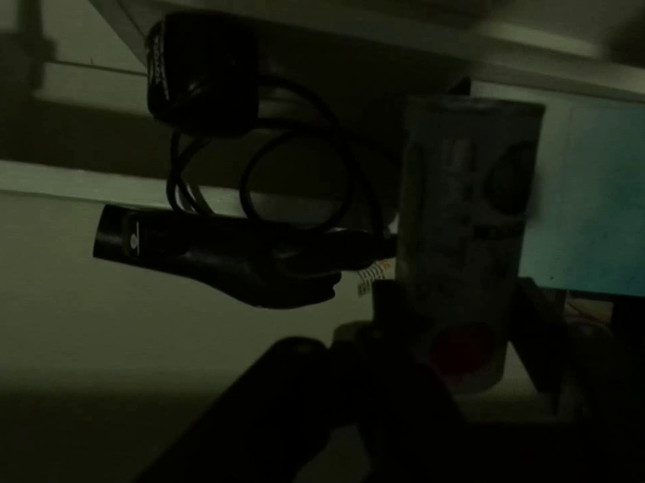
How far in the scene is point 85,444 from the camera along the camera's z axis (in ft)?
2.04

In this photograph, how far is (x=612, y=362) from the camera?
102 millimetres

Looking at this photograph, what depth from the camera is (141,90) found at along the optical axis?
0.58 meters

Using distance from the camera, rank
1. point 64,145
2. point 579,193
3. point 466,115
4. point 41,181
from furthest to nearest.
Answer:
point 64,145 → point 41,181 → point 579,193 → point 466,115

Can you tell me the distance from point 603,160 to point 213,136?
0.21 m

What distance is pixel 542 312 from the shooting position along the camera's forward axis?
135 mm

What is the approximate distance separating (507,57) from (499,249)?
0.14m

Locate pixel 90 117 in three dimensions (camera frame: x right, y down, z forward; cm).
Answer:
(-25.5, -13.7, 57.1)

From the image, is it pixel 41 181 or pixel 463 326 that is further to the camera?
pixel 41 181

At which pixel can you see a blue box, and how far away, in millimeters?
[614, 202], 261 millimeters

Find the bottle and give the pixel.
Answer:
[463, 202]

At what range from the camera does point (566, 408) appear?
0.11 meters

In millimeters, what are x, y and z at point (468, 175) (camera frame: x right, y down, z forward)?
(40, -18, 133)

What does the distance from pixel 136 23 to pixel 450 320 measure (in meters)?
0.21

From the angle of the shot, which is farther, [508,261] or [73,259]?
[73,259]

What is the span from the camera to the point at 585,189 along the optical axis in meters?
0.26

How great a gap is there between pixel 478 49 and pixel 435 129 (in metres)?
0.13

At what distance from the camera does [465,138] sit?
0.428 feet

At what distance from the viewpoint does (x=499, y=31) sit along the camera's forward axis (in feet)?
2.07
